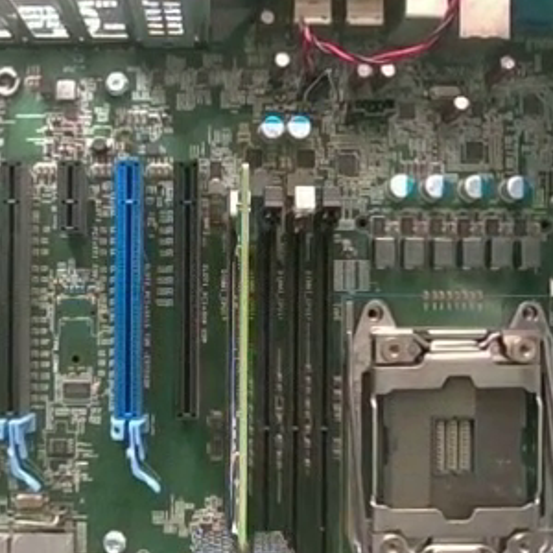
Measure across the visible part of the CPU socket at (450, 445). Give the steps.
Real size ≈ 7.1 cm
Endpoints: (345, 445), (546, 445)
Apparent size = 546 − 345 = 201 px
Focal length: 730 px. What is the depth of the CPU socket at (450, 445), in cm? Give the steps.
Distance from the camera = focal length × real size ÷ apparent size = 730 × 7.1 ÷ 201 = 25.8 cm
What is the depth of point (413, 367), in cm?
25.5
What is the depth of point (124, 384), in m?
0.253
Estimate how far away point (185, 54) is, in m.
0.265
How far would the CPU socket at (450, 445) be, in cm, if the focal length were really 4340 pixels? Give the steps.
Distance from the camera = focal length × real size ÷ apparent size = 4340 × 7.1 ÷ 201 = 153.3 cm
